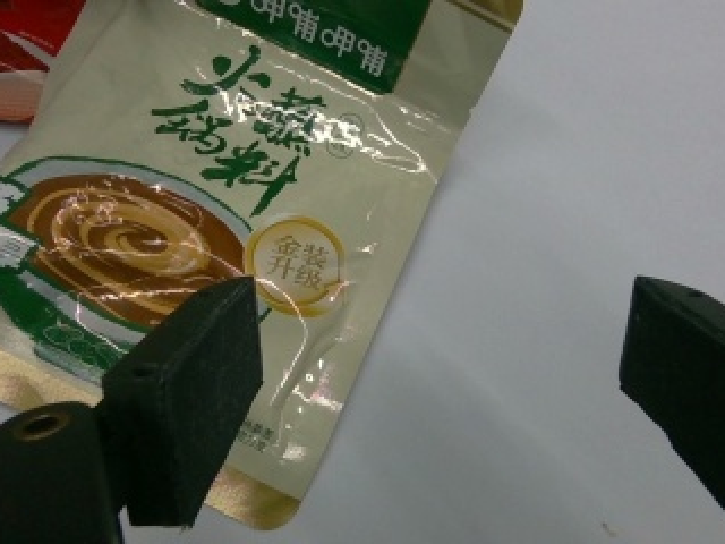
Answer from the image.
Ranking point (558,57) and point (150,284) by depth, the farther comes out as point (558,57).
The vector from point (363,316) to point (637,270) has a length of 9.9cm.
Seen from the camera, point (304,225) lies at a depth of 14.7cm.
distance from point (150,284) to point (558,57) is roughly 20.0cm
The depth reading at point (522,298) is 15.4cm.
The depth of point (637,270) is 16.5cm.
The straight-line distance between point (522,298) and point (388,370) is 5.1cm.
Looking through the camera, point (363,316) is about 14.3cm away.
